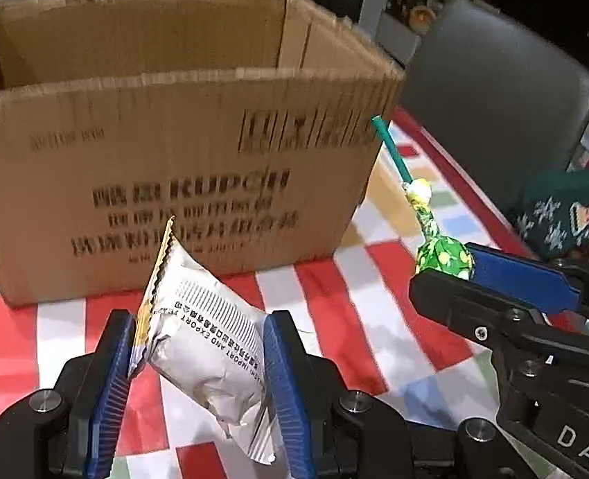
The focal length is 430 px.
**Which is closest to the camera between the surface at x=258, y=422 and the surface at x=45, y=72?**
the surface at x=258, y=422

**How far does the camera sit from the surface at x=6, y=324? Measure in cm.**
21.5 cm

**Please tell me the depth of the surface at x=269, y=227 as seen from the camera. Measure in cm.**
25.8 cm

